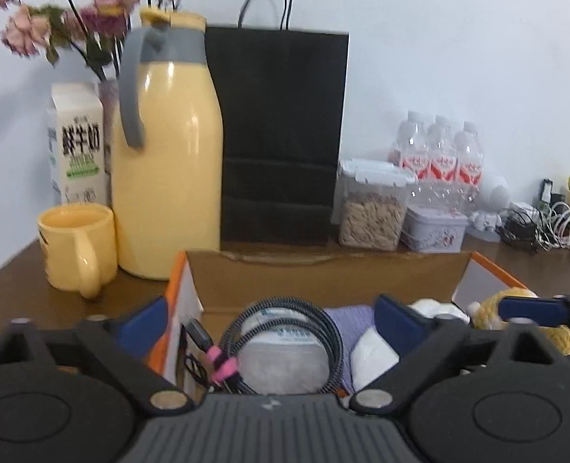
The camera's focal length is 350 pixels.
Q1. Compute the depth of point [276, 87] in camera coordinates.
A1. 48.0 cm

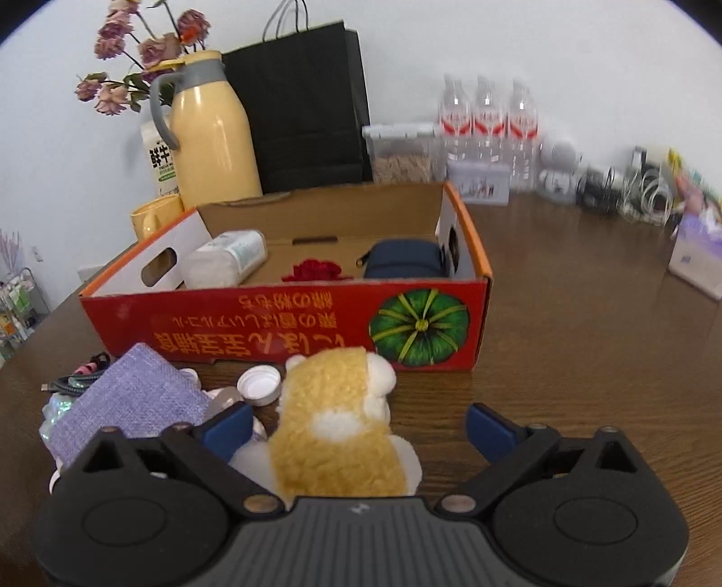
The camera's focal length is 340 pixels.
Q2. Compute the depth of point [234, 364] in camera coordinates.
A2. 24.1 cm

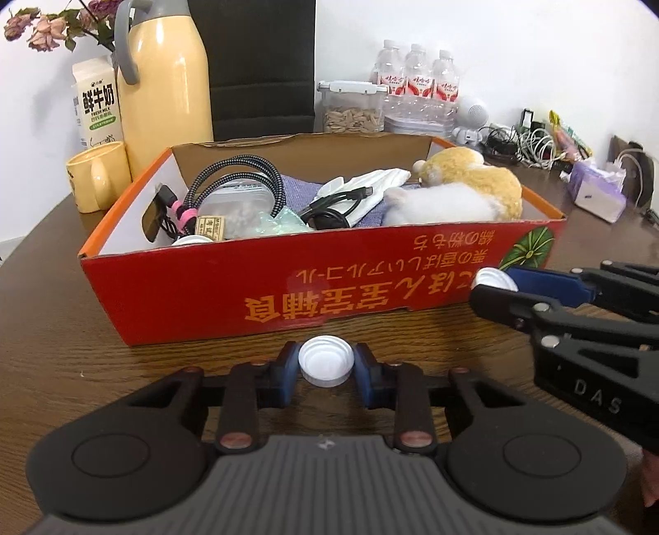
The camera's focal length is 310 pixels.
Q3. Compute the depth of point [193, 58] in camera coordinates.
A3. 31.2 cm

